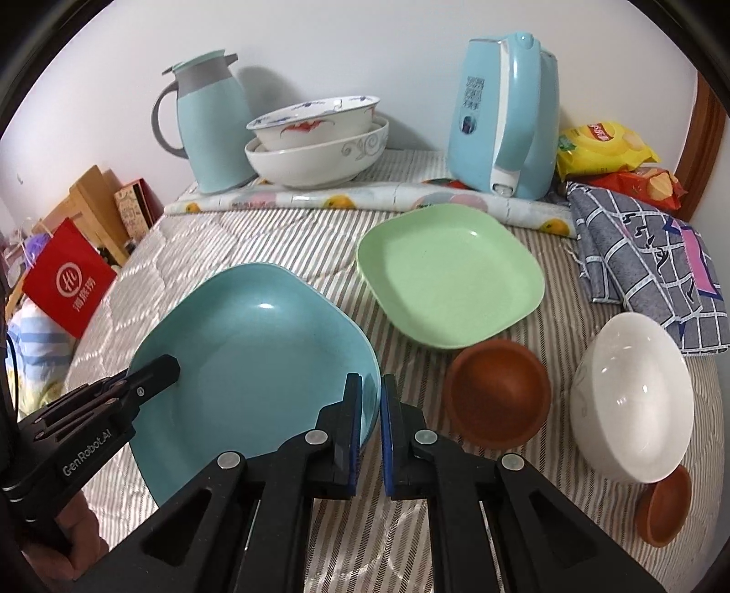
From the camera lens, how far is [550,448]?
0.151 meters

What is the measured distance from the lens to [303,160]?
26.5cm

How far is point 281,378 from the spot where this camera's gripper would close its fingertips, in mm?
55

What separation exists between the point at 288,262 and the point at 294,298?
0.131 metres

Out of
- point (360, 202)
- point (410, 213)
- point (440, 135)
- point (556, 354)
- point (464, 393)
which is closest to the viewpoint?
point (464, 393)

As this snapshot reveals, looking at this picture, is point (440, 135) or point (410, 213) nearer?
point (410, 213)

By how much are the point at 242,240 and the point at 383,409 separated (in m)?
0.288

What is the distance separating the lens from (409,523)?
137 millimetres

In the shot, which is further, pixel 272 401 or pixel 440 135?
pixel 440 135

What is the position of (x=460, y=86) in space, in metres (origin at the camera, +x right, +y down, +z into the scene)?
(0.107, -0.267, 0.242)

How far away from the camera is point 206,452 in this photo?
0.129 m

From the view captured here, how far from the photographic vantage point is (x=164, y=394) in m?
0.137

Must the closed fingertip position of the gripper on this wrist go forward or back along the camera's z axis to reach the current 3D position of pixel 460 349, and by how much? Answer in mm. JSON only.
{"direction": "forward", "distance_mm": 55}

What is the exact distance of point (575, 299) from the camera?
0.217 metres

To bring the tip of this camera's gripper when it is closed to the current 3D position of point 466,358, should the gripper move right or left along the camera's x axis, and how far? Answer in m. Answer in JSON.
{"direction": "right", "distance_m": 0.059}

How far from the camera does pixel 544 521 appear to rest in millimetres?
46

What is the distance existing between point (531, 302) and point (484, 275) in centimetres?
5.8

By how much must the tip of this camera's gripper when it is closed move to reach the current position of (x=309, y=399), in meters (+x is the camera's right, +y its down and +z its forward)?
(-0.034, 0.011, 0.013)

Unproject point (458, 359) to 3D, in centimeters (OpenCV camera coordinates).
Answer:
(5.5, 3.0, 16.8)

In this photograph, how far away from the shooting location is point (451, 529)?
4.3cm

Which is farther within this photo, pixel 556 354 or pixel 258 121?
pixel 258 121

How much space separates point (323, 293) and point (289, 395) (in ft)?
0.388

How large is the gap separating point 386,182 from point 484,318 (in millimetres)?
200

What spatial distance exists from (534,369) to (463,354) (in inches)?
1.99

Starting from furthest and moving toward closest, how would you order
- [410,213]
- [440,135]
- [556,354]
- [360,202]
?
[440,135] > [360,202] > [410,213] > [556,354]

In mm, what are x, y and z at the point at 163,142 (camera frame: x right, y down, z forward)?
(-322, -262, 287)

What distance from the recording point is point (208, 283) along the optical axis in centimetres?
15.8
